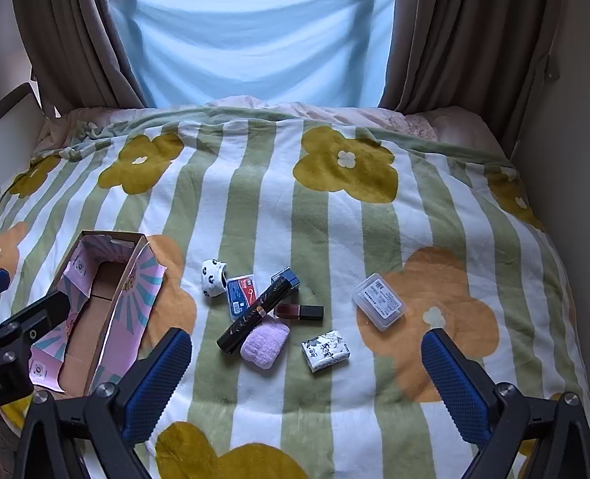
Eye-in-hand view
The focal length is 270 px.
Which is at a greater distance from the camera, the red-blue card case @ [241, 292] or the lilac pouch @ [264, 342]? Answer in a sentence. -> Of the red-blue card case @ [241, 292] and the lilac pouch @ [264, 342], the one sitting further away is the red-blue card case.
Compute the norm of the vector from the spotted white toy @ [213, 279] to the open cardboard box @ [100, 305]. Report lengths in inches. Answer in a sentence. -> The Euclidean distance from the spotted white toy @ [213, 279] to the open cardboard box @ [100, 305] measures 9.8in.
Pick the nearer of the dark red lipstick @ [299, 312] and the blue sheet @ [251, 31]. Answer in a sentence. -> Between the blue sheet @ [251, 31] and the dark red lipstick @ [299, 312], the nearer to the camera turns out to be the dark red lipstick.
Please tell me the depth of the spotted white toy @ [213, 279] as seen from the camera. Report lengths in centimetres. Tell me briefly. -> The spotted white toy @ [213, 279] is at a depth of 43.1cm.
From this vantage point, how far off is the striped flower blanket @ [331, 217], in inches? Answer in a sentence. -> The camera sees the striped flower blanket @ [331, 217] at a depth of 19.9in.
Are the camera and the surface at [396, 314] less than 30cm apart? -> nope
